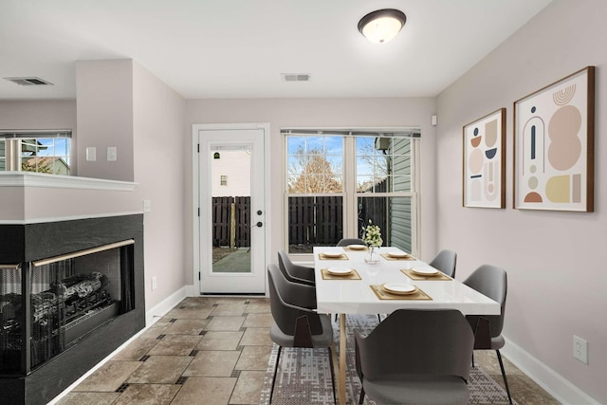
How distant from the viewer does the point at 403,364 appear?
1.47m

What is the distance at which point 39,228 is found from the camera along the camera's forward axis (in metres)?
2.08

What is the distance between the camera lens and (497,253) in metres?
2.93

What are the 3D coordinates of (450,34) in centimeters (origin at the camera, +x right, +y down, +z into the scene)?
(121, -139, 269)

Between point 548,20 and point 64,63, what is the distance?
422 cm

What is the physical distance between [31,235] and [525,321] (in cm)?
355

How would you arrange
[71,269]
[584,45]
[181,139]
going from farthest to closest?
1. [181,139]
2. [71,269]
3. [584,45]

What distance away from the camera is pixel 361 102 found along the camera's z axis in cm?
436

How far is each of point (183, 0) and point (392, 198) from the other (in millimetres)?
3396

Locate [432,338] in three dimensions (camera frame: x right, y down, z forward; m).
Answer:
(0.57, 0.60, 1.44)

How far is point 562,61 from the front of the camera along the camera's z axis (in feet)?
7.06

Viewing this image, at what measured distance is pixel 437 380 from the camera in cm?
159

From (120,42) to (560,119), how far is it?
3439 mm

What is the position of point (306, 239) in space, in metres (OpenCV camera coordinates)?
(0.05, 0.52, 4.53)

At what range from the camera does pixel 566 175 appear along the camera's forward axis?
2.10 metres

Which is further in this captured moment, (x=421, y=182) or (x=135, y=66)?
(x=421, y=182)

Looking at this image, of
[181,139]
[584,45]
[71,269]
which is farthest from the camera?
[181,139]

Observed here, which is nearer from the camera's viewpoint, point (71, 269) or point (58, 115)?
point (71, 269)

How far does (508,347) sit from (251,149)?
3.53 metres

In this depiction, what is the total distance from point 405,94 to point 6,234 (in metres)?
4.19

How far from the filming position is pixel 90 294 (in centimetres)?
270

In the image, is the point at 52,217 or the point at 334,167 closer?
the point at 52,217

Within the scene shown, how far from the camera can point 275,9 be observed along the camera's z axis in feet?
7.64
